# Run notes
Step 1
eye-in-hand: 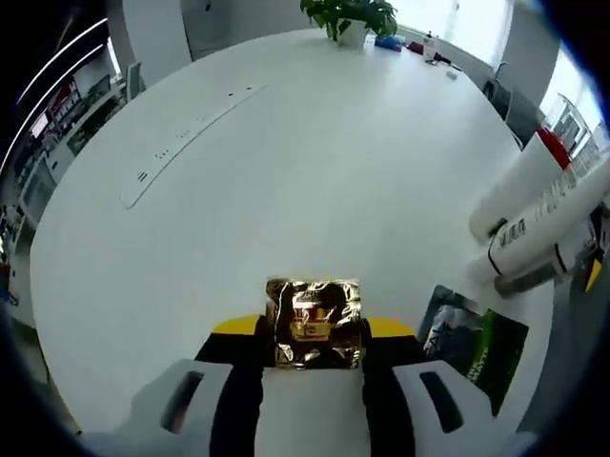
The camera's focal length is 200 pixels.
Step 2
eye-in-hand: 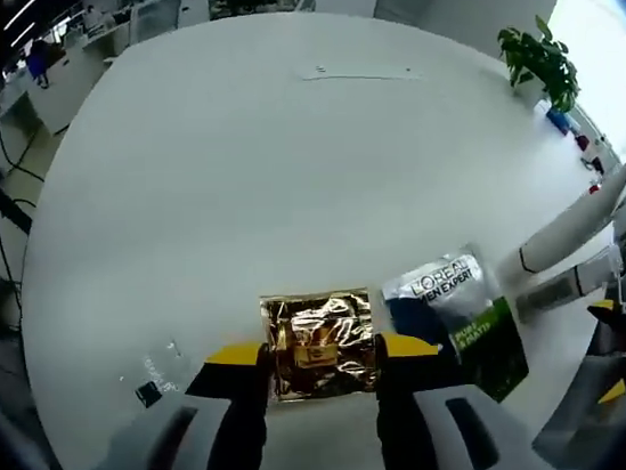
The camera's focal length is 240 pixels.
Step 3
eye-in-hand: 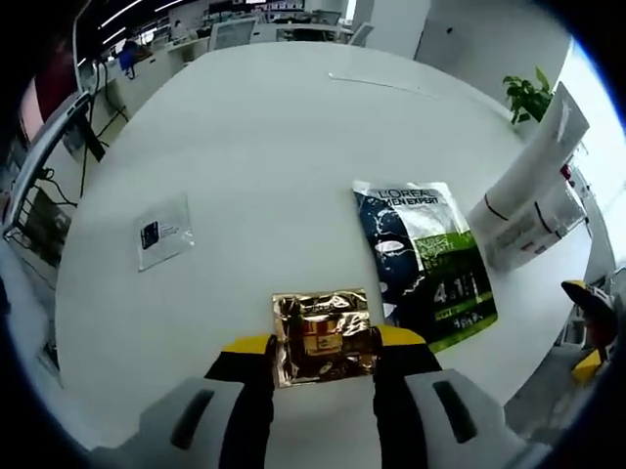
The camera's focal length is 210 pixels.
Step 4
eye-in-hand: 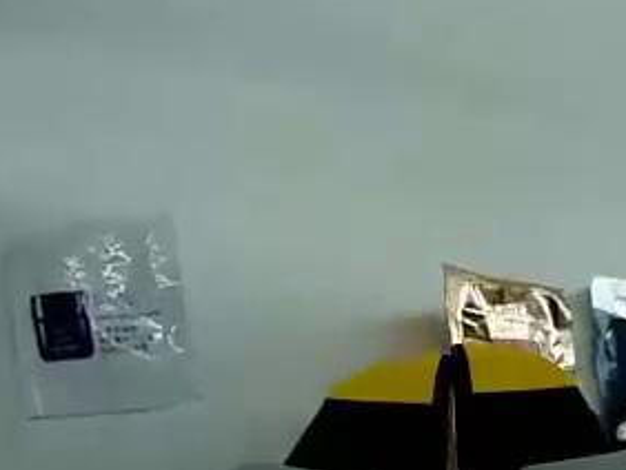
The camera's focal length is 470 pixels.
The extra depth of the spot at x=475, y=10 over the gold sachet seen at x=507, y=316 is 4 in.
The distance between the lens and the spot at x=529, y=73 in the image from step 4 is 8 in.
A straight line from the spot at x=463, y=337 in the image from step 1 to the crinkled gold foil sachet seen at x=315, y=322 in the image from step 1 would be 5 in long.
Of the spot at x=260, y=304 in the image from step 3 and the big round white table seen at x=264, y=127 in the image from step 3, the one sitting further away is the big round white table seen at x=264, y=127 in the image from step 3.
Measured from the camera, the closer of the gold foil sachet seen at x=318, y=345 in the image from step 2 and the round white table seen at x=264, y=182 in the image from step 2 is the gold foil sachet.
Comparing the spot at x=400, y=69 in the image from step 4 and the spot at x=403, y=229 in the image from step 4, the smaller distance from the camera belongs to the spot at x=403, y=229 in the image from step 4.
